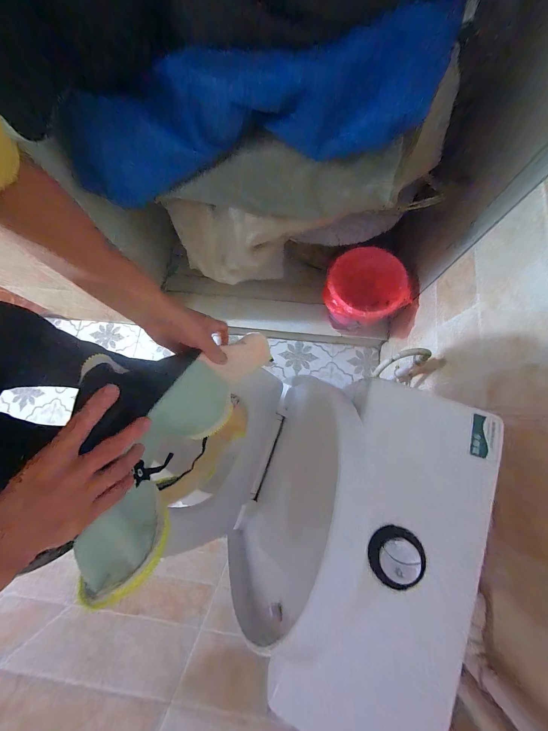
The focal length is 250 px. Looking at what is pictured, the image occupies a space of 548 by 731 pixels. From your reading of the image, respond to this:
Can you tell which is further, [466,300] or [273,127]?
[466,300]

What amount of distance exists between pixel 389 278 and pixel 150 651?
109.2 centimetres

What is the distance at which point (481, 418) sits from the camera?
0.932 ft

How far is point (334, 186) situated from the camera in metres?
0.549

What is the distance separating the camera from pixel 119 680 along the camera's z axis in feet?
1.373

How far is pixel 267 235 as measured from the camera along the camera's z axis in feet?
2.249

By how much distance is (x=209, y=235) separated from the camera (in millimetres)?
723

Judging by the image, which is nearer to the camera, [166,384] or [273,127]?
[166,384]

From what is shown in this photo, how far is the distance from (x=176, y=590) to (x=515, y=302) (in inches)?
38.32

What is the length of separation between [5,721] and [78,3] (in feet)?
3.535

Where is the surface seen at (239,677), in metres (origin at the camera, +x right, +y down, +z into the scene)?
(-0.062, 0.556, 0.451)

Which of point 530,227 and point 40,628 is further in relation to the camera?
point 40,628

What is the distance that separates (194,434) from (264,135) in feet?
1.832

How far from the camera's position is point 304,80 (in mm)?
379

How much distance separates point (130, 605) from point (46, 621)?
0.148 m

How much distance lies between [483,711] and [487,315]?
0.635m

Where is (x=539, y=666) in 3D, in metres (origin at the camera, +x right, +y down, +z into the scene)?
(0.368, 0.418, 0.351)

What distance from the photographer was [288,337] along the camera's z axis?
3.600 feet

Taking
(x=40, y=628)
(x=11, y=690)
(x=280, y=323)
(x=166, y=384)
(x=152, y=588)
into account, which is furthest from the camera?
(x=280, y=323)

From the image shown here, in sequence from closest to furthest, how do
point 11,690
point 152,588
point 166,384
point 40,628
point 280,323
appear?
point 166,384 → point 11,690 → point 40,628 → point 152,588 → point 280,323

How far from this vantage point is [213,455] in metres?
0.518

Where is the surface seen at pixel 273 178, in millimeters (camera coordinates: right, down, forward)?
(0, -409, 554)

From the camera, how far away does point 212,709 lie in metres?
0.395
